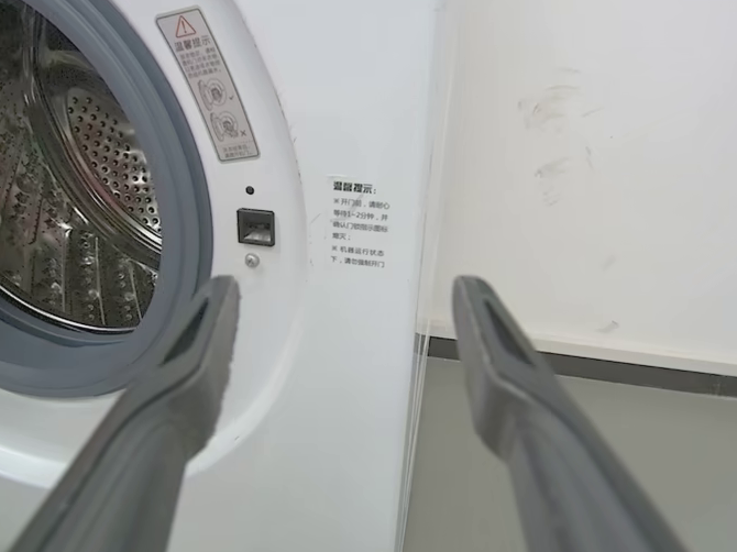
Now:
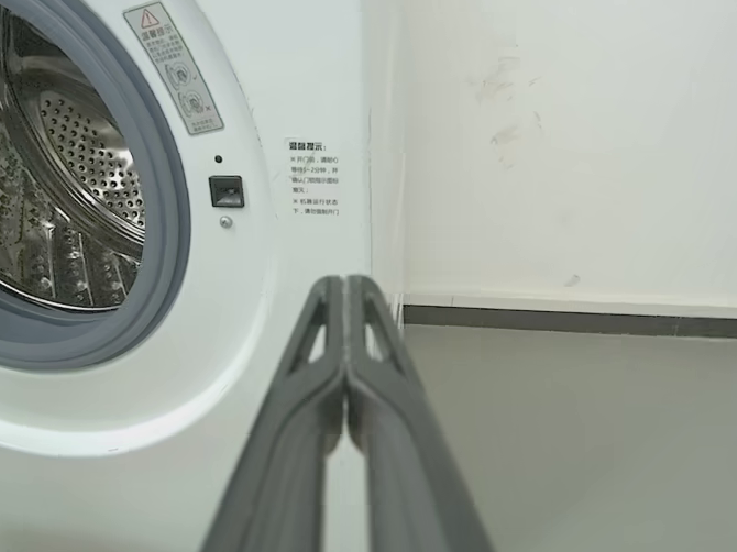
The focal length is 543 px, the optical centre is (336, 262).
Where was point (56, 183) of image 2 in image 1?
[77, 182]
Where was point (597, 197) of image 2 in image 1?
[645, 241]
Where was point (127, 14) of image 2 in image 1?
[160, 21]
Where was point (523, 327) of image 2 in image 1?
[552, 370]
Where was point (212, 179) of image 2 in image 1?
[241, 212]
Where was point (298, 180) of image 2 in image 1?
[340, 225]
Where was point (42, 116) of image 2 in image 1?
[68, 112]
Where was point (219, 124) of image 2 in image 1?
[254, 152]
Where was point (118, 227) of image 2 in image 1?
[137, 233]
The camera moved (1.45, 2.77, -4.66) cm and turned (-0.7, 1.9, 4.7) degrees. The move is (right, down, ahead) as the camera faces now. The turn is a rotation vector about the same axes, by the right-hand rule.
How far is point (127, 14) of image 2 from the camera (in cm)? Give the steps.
Same point in image 1: (160, 21)
Lens distortion: small
Corrected for the turn = (160, 21) rotated by (0.7, -1.9, -4.7) degrees = (119, 26)
Disparity in y = 26 - 14 = 12 px
Pixels from centre = 26 - 262 = -236 px
Depth = (focal length * move down - pixels from centre * move ahead) / disparity = (543 * 2.77 - (-236) * (-4.66)) / 12 = (1504.11 - 1099.76) / 12 = 404.35 / 12 = 33.7 cm
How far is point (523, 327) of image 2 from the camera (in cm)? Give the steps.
Same point in image 1: (552, 370)
Lens distortion: small
Corrected for the turn = (552, 370) rotated by (0.7, -1.9, -4.7) degrees = (539, 345)
Disparity in y = 345 - 327 = 18 px
Pixels from centre = 345 - 262 = 83 px
Depth = (focal length * move down - pixels from centre * move ahead) / disparity = (543 * 2.77 - 83 * (-4.66)) / 18 = (1504.11 - (-386.78)) / 18 = 1890.89 / 18 = 105.0 cm
